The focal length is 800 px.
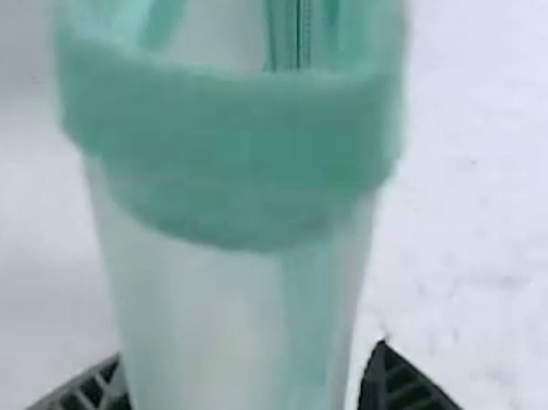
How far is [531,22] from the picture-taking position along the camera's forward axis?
1.632 ft

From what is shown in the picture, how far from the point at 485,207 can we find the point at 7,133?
23.5 cm

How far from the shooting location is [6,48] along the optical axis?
443mm

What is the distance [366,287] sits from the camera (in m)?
0.345

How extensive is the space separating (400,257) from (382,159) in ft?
0.170

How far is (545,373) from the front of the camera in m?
0.319

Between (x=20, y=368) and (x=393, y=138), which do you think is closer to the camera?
(x=20, y=368)

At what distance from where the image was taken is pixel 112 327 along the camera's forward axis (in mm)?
317

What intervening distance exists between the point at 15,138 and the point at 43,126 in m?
0.017

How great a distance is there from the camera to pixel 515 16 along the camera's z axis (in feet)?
1.639

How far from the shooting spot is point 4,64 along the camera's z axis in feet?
1.419

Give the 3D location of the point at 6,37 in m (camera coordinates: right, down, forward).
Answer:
(-0.154, -0.097, 0.449)

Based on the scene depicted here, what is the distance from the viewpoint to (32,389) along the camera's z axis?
0.294 meters

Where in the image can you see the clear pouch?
[232, 128]

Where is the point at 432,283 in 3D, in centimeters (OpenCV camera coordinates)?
(6.7, 3.3, 34.8)

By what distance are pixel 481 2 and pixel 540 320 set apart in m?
0.244
